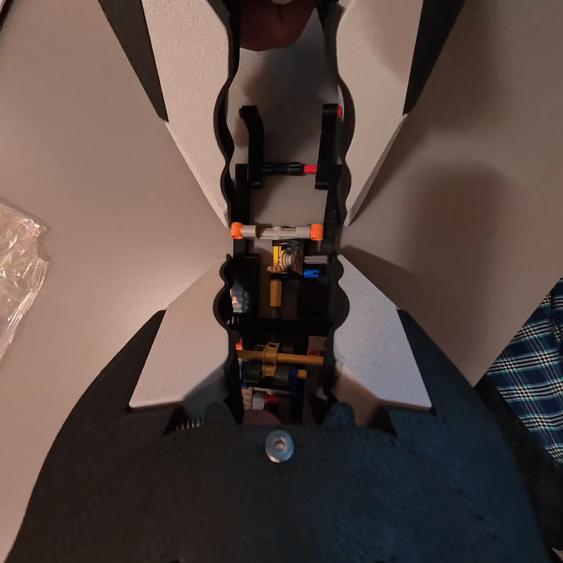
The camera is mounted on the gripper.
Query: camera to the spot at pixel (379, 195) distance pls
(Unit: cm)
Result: 14.9 cm
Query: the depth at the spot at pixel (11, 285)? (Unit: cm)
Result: 16.7 cm
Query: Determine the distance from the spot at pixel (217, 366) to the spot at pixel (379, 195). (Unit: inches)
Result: 5.5 in
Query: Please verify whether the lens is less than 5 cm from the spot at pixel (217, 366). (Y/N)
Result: N
